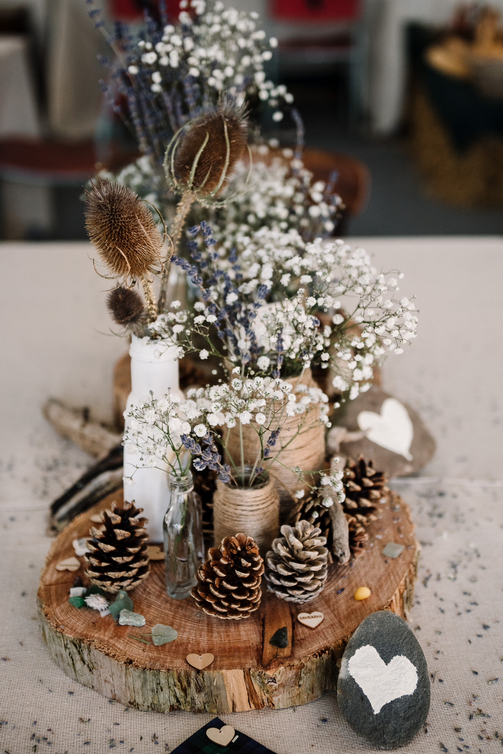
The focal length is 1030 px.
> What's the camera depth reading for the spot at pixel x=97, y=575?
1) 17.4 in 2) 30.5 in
2
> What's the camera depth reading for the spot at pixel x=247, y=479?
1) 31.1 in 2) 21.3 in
1
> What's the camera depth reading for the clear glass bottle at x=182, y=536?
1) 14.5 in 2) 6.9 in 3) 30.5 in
3
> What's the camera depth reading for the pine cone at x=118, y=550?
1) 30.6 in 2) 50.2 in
1
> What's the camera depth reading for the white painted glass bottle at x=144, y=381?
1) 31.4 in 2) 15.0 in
1
